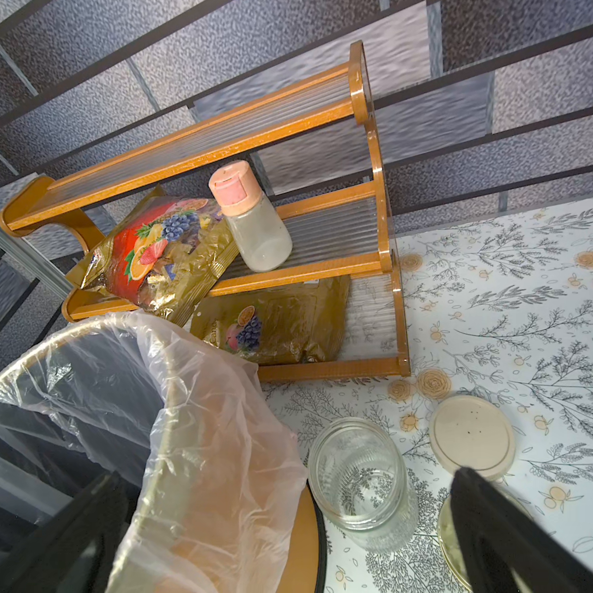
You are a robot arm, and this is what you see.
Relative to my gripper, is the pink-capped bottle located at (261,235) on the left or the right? left
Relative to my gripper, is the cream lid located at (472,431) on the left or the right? right
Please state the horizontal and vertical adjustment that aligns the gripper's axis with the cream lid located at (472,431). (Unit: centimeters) right by 19.5, then down by 18.2
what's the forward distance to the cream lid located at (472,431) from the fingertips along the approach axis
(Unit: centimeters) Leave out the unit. 19.2
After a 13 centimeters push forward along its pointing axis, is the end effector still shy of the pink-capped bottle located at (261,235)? Yes.
